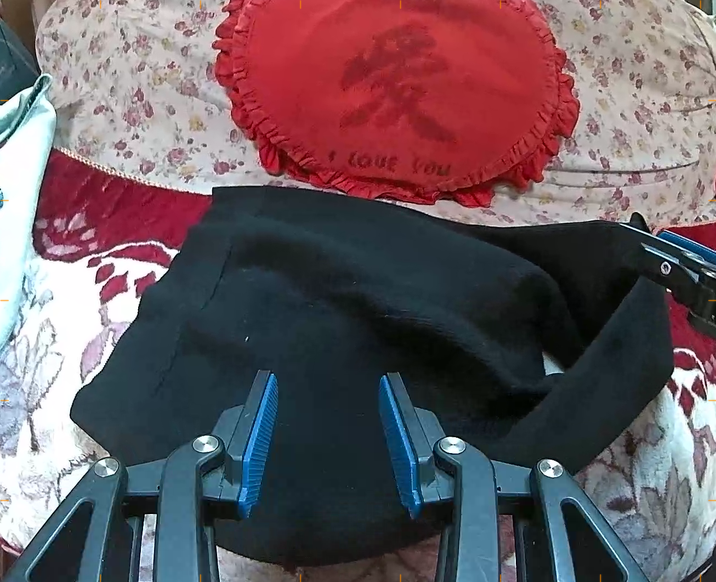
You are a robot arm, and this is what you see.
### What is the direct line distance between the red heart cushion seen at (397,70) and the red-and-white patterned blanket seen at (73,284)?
0.364 meters

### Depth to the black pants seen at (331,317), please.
0.196 meters

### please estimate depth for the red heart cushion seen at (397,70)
0.279 meters

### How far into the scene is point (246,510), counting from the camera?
0.062 meters

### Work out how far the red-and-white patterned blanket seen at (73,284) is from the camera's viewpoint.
0.221 meters

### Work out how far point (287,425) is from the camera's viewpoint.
0.148 meters

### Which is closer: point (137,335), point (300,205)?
point (137,335)

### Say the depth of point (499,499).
0.066 meters

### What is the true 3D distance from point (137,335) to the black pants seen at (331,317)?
0.121 meters

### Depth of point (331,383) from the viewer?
0.168 meters

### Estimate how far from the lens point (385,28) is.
0.255 meters

